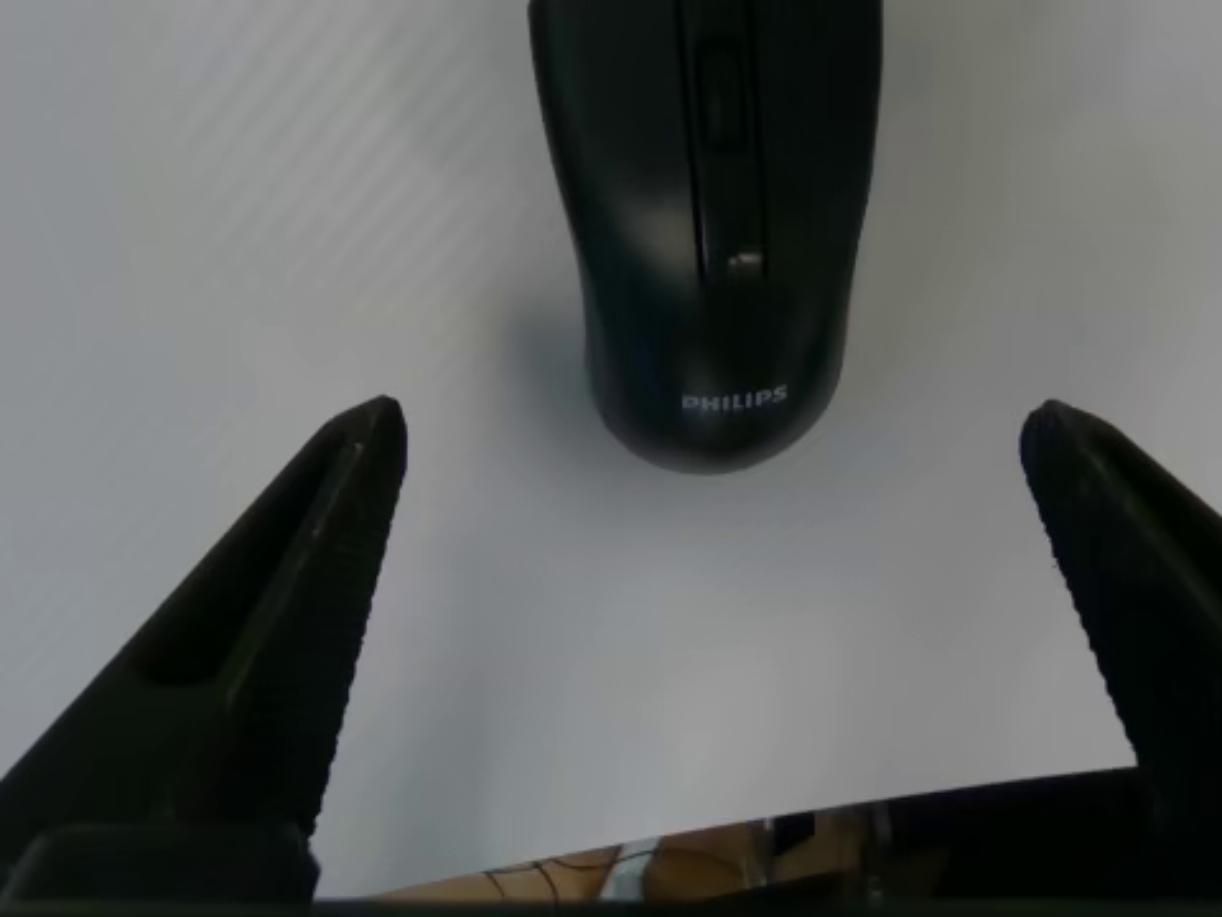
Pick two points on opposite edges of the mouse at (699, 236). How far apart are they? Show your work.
Actual span: about 5.2 cm
Opposite edges: (571, 236), (859, 236)
Span in pixels = 859 - 571 = 288 px
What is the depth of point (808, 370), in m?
0.157
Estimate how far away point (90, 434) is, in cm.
18.6
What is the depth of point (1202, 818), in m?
0.084
